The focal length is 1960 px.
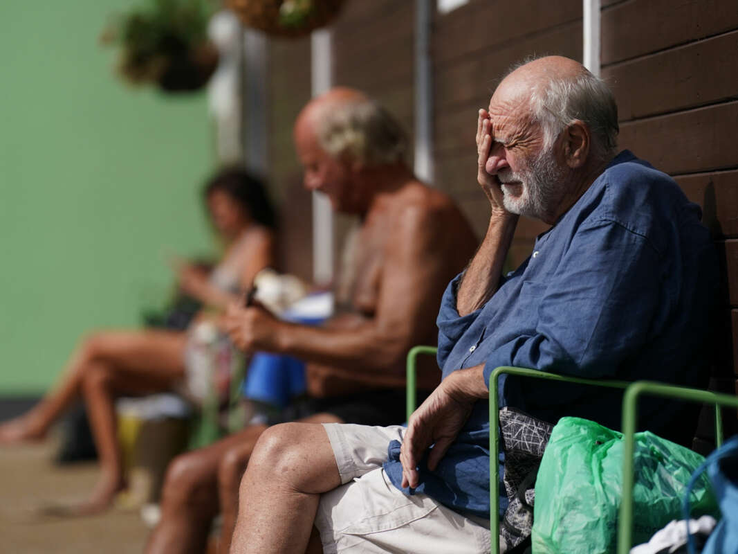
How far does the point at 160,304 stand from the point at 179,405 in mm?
5237

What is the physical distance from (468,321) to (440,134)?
3514mm

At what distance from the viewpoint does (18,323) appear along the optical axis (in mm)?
14095

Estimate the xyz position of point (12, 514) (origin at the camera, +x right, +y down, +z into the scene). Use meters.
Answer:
(-1.56, 1.04, 8.57)

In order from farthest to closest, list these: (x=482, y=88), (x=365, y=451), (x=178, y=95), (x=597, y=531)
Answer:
(x=178, y=95) > (x=482, y=88) > (x=365, y=451) > (x=597, y=531)

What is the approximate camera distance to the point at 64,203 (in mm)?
14094

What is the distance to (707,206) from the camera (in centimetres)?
427

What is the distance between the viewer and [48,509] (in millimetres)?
8662

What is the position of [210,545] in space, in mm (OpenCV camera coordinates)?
(-510, 863, 6299)

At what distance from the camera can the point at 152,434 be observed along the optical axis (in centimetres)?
893

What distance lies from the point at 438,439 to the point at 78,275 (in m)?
10.7

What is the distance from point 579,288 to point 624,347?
0.42 ft

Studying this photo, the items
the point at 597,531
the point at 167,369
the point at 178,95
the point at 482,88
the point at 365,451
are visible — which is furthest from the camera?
the point at 178,95

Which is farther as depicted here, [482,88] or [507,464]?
[482,88]

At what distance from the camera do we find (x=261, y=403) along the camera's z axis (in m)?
6.80

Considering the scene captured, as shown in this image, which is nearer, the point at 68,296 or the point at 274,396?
the point at 274,396

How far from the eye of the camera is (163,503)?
559 centimetres

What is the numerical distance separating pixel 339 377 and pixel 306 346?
30 cm

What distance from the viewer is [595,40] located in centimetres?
513

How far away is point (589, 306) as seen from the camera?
3.31 metres

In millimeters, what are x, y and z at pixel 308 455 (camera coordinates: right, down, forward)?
(-115, 340, 3733)

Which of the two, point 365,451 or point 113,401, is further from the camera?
point 113,401

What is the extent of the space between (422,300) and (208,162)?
949cm
